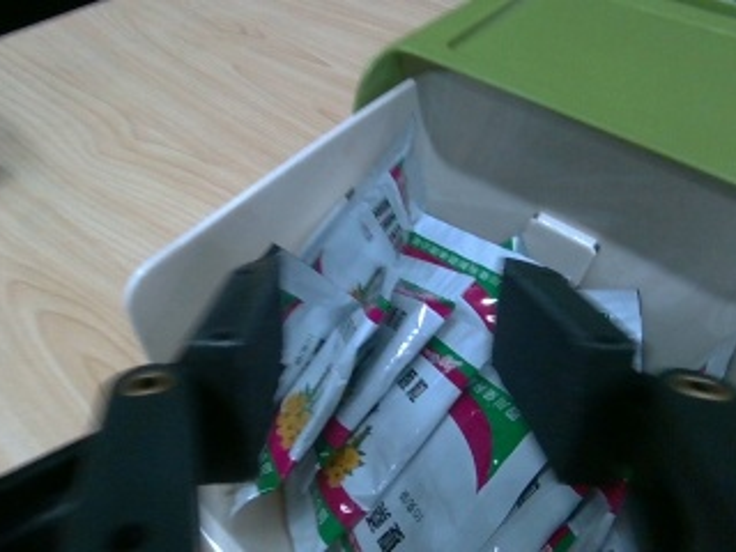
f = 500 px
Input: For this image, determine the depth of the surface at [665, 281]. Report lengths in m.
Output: 0.171 m.
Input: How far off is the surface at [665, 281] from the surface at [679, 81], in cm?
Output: 6.4 cm.
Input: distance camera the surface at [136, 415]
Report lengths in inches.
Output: 2.4 in.
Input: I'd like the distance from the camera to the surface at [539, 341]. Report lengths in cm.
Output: 8.7 cm.
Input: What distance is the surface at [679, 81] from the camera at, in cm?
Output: 16.4 cm.
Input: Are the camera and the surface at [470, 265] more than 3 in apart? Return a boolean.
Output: True
